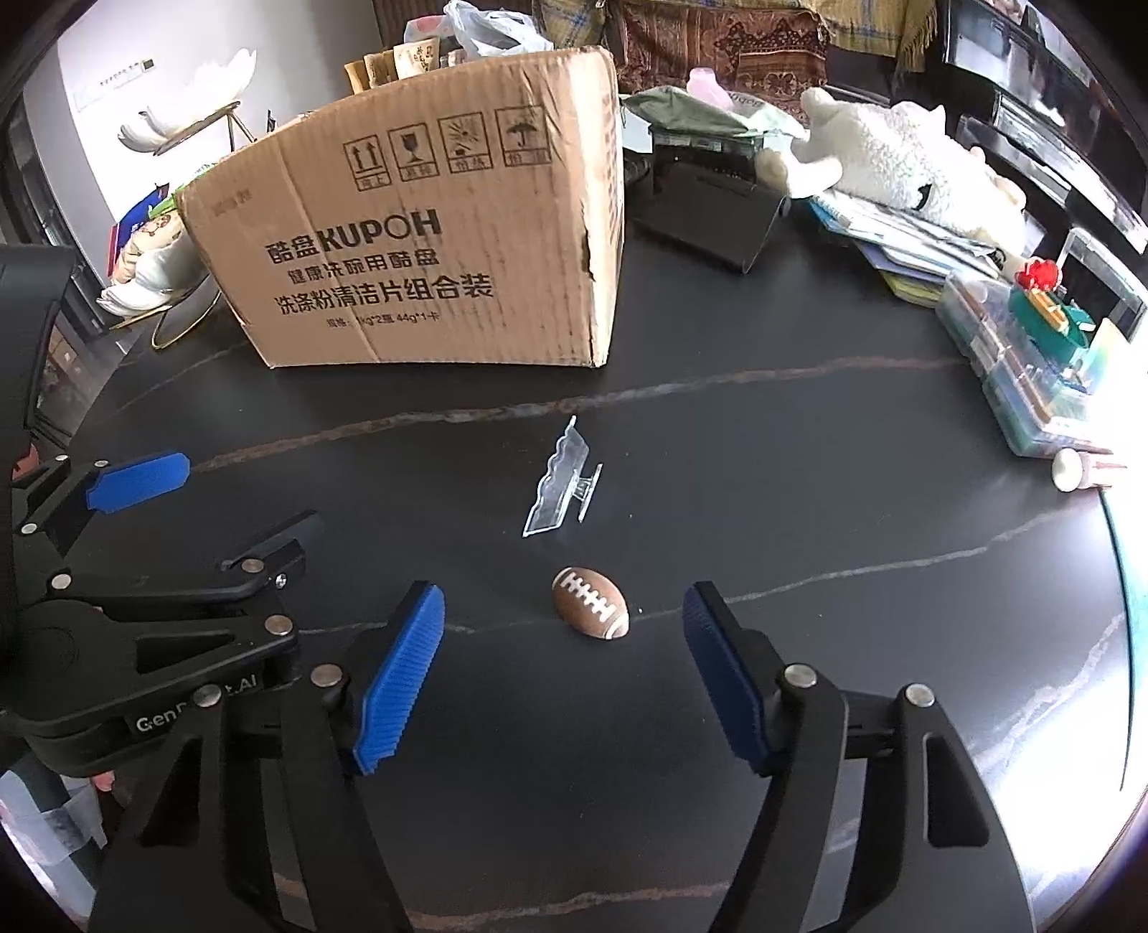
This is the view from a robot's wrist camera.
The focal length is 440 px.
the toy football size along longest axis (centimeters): 3
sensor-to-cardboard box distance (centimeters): 16
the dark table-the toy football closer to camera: toy football
